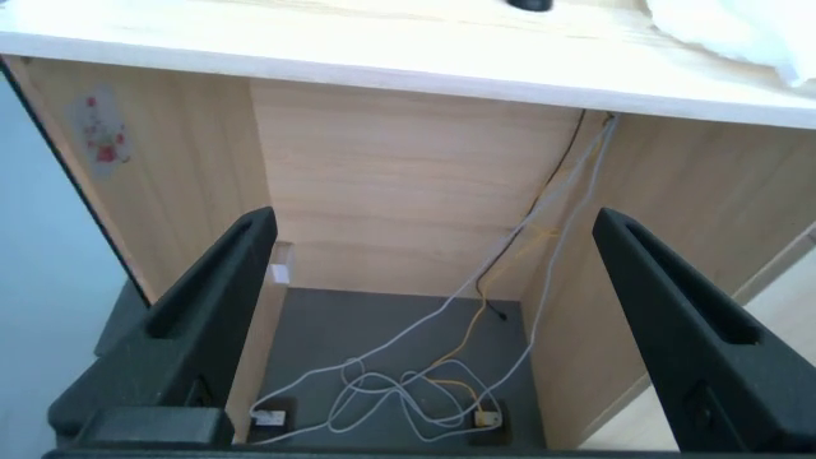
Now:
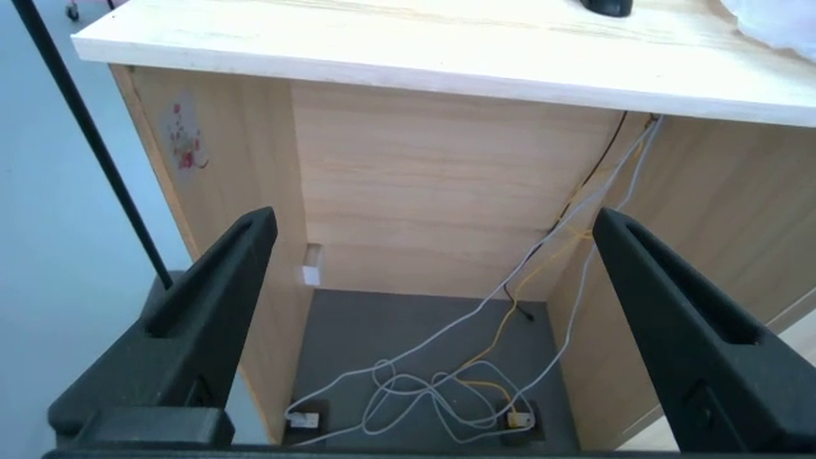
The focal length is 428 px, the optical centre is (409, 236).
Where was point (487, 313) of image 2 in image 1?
[455, 311]
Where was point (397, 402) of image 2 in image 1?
[364, 400]
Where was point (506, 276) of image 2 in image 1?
[473, 274]
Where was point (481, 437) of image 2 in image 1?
[447, 436]
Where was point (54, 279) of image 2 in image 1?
[24, 276]
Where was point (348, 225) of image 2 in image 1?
[316, 222]
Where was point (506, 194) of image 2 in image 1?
[472, 192]
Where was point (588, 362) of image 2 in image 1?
[554, 361]
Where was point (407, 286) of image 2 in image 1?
[379, 284]
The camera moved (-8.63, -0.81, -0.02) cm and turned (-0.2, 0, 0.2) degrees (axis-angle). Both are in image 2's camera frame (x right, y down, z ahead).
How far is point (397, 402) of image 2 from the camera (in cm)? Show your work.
Match in image 1: (364, 400)
Lens distortion: small
Corrected for the turn = (364, 400) rotated by (0.2, 0, -0.2) degrees = (365, 398)
Parallax in x = 365 - 397 = -32 px
Pixels from centre = 365 - 409 = -44 px
Depth = (focal length * move right - pixels from centre * move ahead) / parallax = (428 * (-8.63) - (-44) * (-0.02)) / (-32) = (-3693.64 - 0.88) / (-32) = -3694.52 / (-32) = 115.5 cm
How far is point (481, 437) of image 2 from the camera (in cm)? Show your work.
Match in image 1: (447, 436)
Lens distortion: small
Corrected for the turn = (447, 436) rotated by (0.2, 0, -0.2) degrees = (448, 434)
Parallax in x = 448 - 481 = -33 px
Pixels from centre = 448 - 409 = 39 px
Depth = (focal length * move right - pixels from centre * move ahead) / parallax = (428 * (-8.63) - 39 * (-0.02)) / (-33) = (-3693.64 - (-0.78)) / (-33) = -3692.86 / (-33) = 111.9 cm
